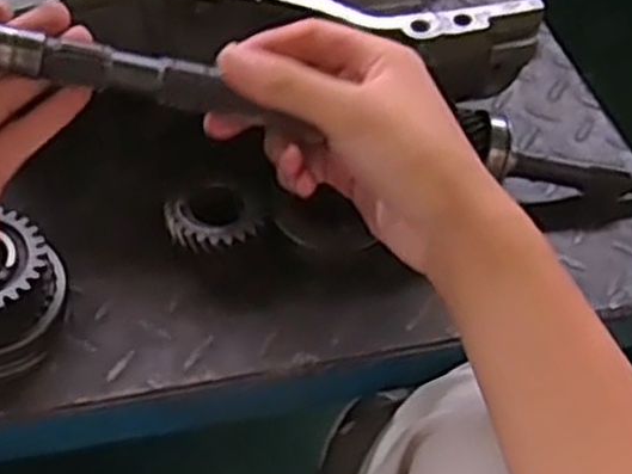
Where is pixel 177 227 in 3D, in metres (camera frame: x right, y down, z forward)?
(-0.075, -0.005, 0.486)

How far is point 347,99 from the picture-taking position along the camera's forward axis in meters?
0.378

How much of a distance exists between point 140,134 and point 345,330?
15.9 cm

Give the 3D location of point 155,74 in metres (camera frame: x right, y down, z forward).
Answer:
(-0.068, -0.068, 0.383)

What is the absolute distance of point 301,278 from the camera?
0.499 m

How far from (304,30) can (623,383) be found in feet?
0.649

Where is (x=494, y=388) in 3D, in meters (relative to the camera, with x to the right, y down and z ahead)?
(0.071, 0.062, 0.379)

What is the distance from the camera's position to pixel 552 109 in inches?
24.71

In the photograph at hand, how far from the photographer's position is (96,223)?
498 mm

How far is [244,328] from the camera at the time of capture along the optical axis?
1.589 ft

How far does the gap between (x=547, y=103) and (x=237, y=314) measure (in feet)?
0.894

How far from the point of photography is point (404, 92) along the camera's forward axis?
0.392 m

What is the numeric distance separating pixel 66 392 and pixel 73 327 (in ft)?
0.141

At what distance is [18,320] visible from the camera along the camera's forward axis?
0.428 metres

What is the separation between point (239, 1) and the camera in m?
0.475

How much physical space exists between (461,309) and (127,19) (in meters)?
0.243

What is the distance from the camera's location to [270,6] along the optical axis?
469mm

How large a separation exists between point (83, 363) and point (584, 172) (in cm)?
31.0
